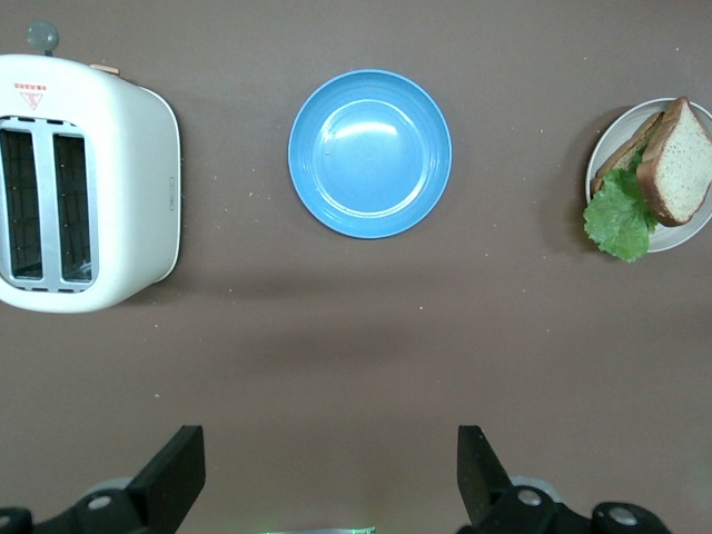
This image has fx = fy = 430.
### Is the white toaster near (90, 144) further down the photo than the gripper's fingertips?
No.

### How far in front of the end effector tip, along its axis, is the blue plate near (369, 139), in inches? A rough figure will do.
15 in.

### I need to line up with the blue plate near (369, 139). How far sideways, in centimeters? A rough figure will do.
Right 2 cm.

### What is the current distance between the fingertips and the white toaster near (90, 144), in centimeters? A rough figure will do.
34 cm.

